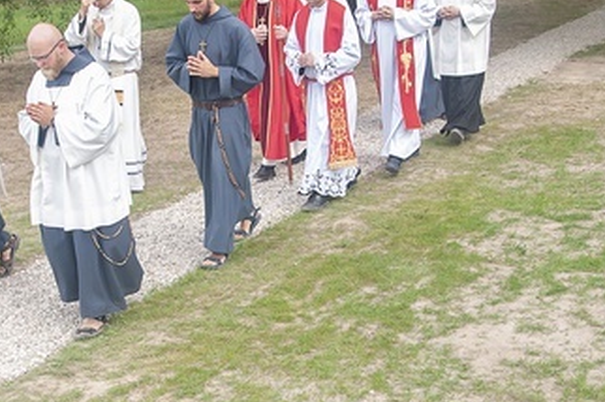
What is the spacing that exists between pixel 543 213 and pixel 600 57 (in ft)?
27.0

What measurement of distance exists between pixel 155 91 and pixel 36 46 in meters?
11.0

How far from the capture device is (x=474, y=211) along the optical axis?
827 cm

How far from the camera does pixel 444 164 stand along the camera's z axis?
9904 millimetres

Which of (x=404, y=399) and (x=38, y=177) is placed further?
(x=38, y=177)

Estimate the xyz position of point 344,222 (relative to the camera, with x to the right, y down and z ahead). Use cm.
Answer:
(37, 19, 834)

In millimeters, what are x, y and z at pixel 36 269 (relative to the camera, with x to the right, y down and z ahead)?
(-2349, 605, 7950)

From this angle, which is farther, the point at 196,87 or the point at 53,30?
the point at 196,87

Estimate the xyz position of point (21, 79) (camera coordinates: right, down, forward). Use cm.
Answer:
(-648, -279, 2054)

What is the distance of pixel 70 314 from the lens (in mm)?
6897

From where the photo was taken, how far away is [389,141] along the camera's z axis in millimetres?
9798

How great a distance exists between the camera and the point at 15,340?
6469mm

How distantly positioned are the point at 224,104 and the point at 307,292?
5.95 feet

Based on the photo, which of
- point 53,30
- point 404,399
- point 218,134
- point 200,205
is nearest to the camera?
point 404,399

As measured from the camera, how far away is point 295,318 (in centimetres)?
643

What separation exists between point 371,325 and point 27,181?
20.9ft

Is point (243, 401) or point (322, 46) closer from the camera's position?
point (243, 401)

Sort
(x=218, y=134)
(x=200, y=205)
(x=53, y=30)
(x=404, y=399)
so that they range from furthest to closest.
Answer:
1. (x=200, y=205)
2. (x=218, y=134)
3. (x=53, y=30)
4. (x=404, y=399)

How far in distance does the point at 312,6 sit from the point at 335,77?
0.78 meters

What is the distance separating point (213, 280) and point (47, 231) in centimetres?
140

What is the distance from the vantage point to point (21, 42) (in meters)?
25.3

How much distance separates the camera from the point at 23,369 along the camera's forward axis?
601cm

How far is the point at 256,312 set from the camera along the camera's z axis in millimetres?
6574
